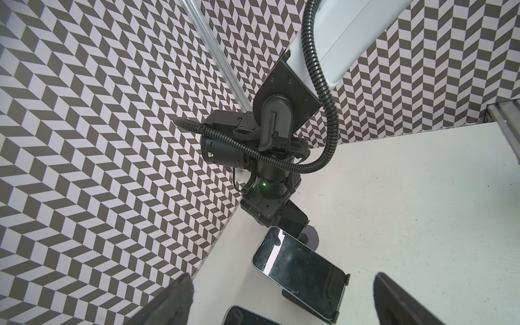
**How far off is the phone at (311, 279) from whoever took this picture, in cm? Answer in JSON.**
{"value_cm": 29}

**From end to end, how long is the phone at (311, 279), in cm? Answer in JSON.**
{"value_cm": 15}

